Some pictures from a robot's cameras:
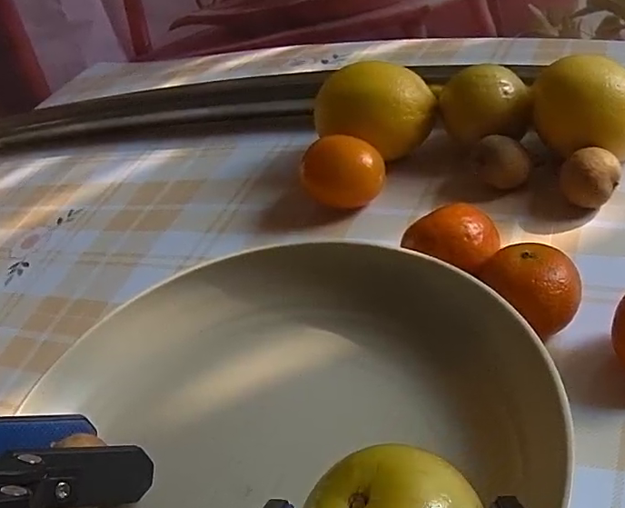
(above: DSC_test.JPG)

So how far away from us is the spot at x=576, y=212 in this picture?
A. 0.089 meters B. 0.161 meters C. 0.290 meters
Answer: C
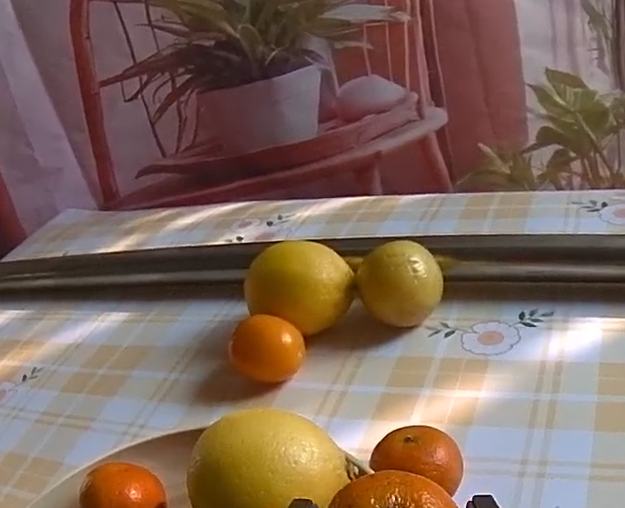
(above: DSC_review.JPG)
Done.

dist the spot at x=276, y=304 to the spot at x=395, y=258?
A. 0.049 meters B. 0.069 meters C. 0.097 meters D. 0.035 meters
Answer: B
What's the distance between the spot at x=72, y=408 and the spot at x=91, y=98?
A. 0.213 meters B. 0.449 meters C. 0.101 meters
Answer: B
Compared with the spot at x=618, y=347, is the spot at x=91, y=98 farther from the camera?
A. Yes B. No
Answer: A
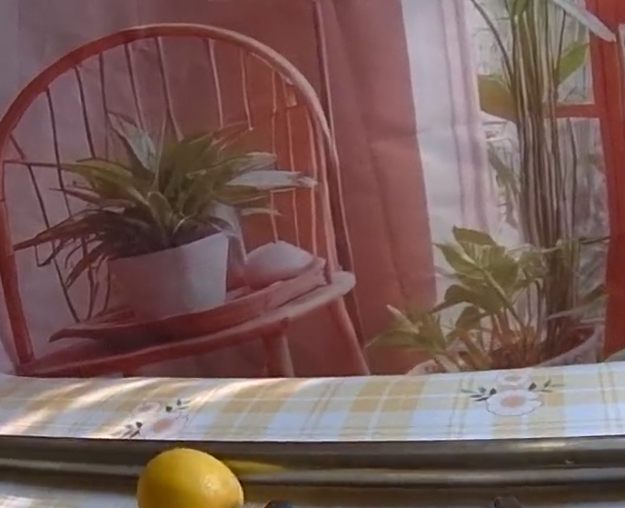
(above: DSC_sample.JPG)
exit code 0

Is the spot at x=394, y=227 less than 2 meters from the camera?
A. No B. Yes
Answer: B
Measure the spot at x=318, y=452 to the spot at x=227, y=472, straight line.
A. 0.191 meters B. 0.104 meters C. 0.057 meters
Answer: C
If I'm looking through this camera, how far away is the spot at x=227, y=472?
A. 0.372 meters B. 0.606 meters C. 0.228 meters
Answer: A
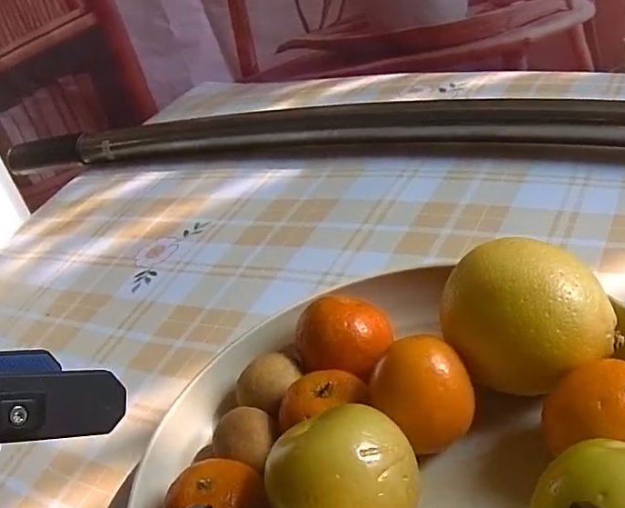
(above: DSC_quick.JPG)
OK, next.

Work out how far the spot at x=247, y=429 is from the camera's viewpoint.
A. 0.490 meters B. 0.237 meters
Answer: B
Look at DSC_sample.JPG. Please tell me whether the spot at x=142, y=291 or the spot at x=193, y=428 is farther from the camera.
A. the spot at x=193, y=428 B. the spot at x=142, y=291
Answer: B
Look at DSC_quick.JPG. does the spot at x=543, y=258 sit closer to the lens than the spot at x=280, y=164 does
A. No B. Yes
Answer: B
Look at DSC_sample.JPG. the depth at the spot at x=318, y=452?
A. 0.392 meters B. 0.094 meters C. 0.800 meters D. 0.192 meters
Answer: A
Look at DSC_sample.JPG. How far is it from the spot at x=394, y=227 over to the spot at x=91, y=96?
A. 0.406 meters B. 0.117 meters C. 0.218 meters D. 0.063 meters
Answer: A
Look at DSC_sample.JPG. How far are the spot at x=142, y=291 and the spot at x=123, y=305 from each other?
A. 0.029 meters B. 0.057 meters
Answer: A
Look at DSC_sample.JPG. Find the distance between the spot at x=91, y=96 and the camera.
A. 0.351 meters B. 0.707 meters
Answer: B
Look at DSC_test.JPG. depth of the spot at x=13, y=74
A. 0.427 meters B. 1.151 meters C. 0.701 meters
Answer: C
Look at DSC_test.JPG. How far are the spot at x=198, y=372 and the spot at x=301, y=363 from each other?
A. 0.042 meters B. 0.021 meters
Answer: A
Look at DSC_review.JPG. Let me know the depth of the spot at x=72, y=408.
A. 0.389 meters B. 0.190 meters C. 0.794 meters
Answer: A
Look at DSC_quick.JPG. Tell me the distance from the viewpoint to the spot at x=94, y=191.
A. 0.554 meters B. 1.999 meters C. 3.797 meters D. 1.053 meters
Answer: A
